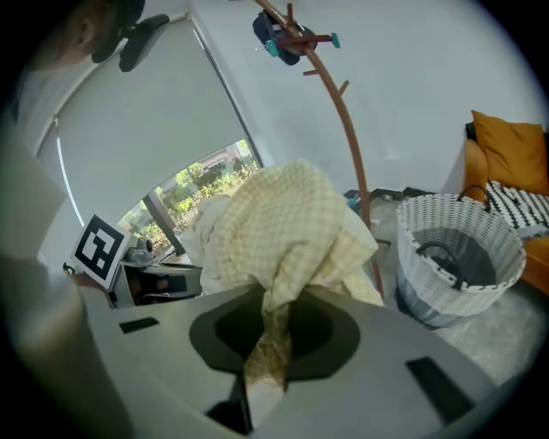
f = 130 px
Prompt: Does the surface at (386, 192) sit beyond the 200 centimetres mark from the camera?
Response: Nope

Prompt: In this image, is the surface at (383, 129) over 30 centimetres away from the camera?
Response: Yep

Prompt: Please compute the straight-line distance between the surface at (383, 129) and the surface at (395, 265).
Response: Approximately 106.3 centimetres

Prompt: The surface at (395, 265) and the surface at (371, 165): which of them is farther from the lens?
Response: The surface at (371, 165)

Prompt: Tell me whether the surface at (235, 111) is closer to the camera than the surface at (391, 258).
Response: Nope

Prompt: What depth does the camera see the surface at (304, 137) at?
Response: Approximately 75.5 centimetres

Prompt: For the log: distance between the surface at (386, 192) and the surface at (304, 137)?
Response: Approximately 96.0 centimetres

